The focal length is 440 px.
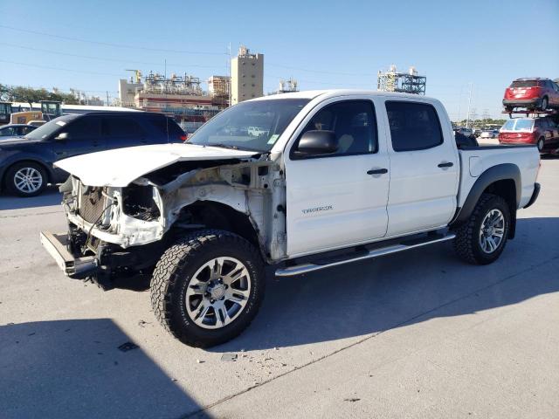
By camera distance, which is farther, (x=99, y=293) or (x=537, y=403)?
(x=99, y=293)

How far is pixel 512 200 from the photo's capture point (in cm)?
559

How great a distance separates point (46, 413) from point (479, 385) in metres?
2.69

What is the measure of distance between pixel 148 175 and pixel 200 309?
3.46 ft

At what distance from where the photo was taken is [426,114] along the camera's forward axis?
4.77 metres

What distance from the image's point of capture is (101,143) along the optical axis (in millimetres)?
9766

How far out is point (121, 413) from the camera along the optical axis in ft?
8.35

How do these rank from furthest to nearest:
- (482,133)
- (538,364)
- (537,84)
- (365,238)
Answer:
(482,133)
(537,84)
(365,238)
(538,364)

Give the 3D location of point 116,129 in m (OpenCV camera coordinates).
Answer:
(-3.72, -1.82, 9.98)

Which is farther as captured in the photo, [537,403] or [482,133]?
[482,133]

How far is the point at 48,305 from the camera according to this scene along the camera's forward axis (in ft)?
12.9

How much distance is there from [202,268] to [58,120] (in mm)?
8398

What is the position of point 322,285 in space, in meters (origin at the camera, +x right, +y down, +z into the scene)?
(0.46, 0.80, 4.62)

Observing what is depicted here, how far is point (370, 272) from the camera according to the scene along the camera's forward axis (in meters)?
5.03

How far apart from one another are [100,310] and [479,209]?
4221 mm

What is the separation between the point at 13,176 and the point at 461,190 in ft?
28.4

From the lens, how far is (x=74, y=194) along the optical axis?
3998mm

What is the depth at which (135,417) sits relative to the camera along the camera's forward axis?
2510 millimetres

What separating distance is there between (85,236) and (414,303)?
10.1 feet

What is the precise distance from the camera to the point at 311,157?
3.64 metres

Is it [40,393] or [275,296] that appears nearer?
[40,393]

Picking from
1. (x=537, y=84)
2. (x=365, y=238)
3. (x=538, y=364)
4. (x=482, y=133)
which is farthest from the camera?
(x=482, y=133)

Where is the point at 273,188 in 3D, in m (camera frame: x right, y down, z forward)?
(-0.05, -0.17, 3.50)
